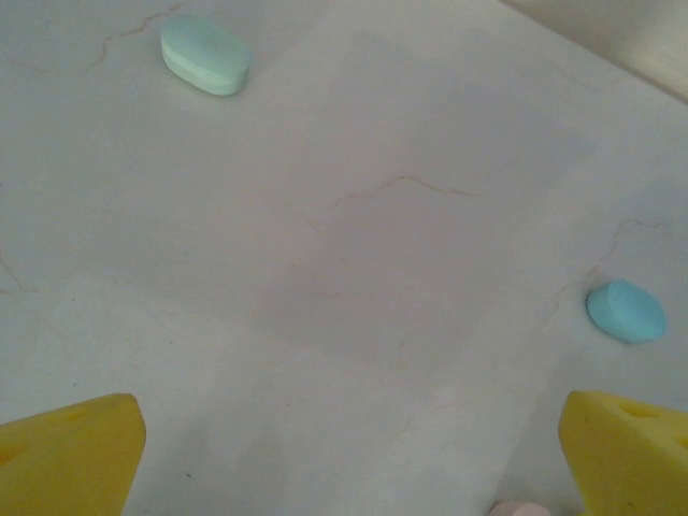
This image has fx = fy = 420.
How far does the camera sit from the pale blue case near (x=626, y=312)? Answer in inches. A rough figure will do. 13
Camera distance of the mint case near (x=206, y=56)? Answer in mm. 272
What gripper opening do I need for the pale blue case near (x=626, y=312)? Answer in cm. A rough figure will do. 6
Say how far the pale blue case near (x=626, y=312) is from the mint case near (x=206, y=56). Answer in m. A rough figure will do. 0.35
